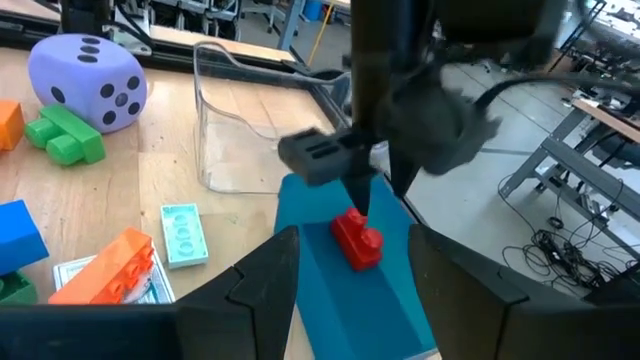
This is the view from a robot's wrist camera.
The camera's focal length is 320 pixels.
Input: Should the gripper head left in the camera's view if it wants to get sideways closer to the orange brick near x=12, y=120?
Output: yes
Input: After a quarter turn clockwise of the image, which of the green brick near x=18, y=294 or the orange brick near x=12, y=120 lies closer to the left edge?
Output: the green brick
